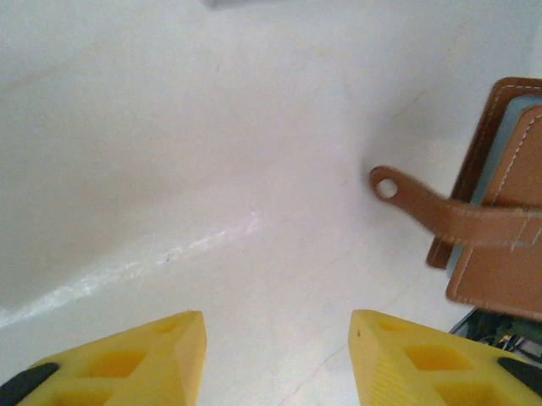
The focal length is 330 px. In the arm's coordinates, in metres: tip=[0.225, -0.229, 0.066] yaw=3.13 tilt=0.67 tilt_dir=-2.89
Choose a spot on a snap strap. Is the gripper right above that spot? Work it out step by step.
Snap strap: pixel (440, 216)
Going straight down, the gripper lands at: (196, 261)
Gap right in the picture: about 0.090 m
Gap up in the picture: about 0.013 m
Picture right, in the arm's axes = (cos(yaw), sin(yaw)) = (cos(3.13), sin(3.13)) = (-1.000, 0.012)
Picture up, in the arm's axes = (-sin(yaw), cos(yaw)) = (-0.012, -1.000)
Move = gap right * picture right + gap up * picture up = 0.090 * (-1.000, 0.012) + 0.013 * (-0.012, -1.000) = (-0.090, -0.012) m
Goal = tip + move = (0.225, -0.229) + (-0.090, -0.012) = (0.135, -0.241) m
Length of the move = sqrt((-0.090)^2 + (-0.012)^2) = 0.091 m
Lined up (within 0.02 m)? 0.091 >= 0.02, so no
